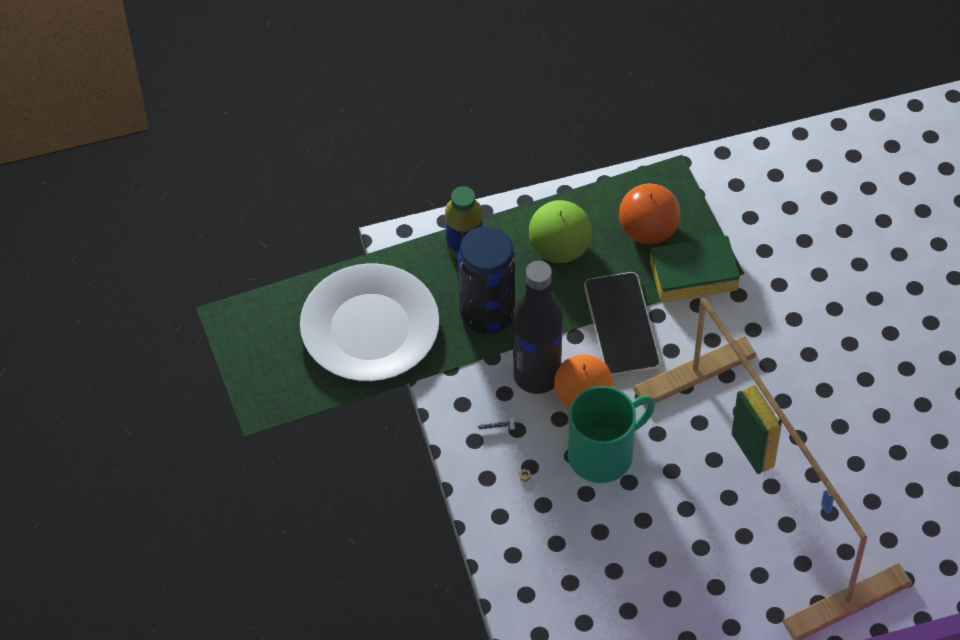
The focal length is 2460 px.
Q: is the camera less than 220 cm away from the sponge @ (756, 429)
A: no
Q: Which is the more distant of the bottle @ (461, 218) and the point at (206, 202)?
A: the point at (206, 202)
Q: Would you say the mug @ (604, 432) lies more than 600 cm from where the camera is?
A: no
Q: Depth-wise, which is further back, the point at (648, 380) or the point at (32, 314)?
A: the point at (32, 314)
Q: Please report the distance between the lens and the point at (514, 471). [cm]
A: approximately 301 cm
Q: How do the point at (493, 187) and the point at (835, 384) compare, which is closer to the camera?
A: the point at (835, 384)
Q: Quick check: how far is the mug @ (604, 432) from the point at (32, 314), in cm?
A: approximately 142 cm
